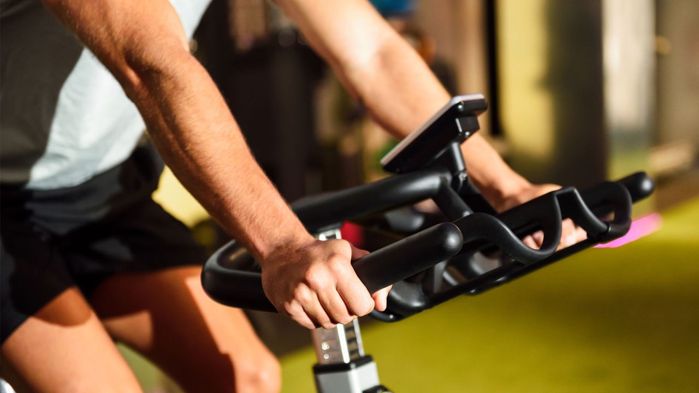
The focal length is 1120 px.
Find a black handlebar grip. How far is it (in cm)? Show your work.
Pixel: (365, 266)
Opposite edges: (203, 285), (459, 248)
Size in the image = √((459 − 203)² + (285 − 248)²) = 259 px
Actual size ≈ 27.2 cm
Distance from the camera = focal length × actual size ÷ size in the image = 1120 × 27.2 ÷ 259 = 117.6 cm
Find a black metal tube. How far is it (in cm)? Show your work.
Pixel: (369, 198)
Opposite edges: (298, 216), (451, 176)
Size in the image = √((451 − 298)² + (216 − 176)²) = 158 px
Actual size ≈ 19.5 cm
Distance from the camera = focal length × actual size ÷ size in the image = 1120 × 19.5 ÷ 158 = 138.2 cm
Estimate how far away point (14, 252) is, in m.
1.772
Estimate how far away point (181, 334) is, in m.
1.880
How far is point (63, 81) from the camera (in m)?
1.795
